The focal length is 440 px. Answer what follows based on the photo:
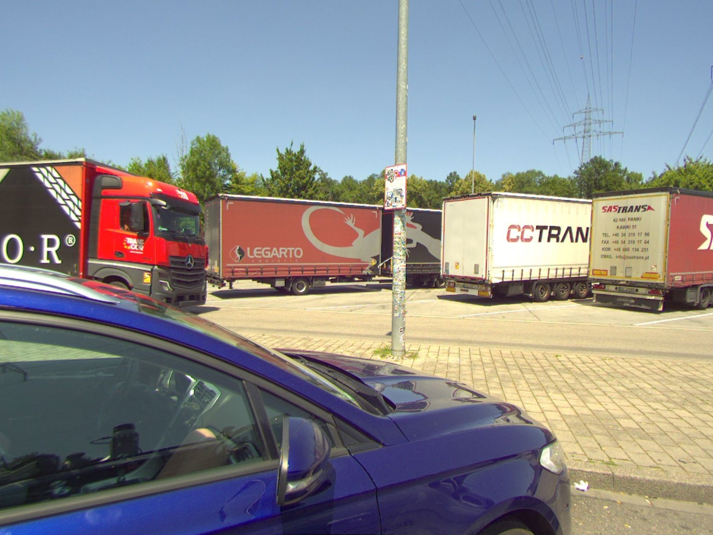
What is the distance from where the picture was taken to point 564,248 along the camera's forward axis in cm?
1846

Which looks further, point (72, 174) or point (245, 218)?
point (245, 218)

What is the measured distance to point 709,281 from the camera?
54.3 feet

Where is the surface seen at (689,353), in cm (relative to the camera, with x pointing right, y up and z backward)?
(571, -142, -775)

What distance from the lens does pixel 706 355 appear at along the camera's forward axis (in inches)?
299

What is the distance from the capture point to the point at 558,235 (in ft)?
59.6

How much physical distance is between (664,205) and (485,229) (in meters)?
5.48

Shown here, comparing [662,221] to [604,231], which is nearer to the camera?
[662,221]

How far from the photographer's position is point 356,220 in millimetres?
20467

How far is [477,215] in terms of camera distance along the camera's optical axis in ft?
53.5

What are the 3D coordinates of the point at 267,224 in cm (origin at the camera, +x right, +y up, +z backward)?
(-374, 174, -1815)

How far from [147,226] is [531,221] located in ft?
44.8

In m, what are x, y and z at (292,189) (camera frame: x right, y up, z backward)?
(-6.55, 7.65, -44.78)

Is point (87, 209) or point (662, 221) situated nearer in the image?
point (87, 209)

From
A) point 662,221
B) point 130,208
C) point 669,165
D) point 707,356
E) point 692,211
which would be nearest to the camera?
point 707,356

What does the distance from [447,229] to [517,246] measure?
269cm

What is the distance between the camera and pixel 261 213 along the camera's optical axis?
1802 cm

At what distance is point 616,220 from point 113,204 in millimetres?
16037

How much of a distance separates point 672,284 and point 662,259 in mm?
1900

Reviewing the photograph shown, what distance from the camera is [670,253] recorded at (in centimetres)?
1486

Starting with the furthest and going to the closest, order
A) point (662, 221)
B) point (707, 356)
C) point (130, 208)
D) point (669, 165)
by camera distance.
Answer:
1. point (669, 165)
2. point (662, 221)
3. point (130, 208)
4. point (707, 356)

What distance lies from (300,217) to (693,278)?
14827 millimetres

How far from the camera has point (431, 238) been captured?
23.1 m
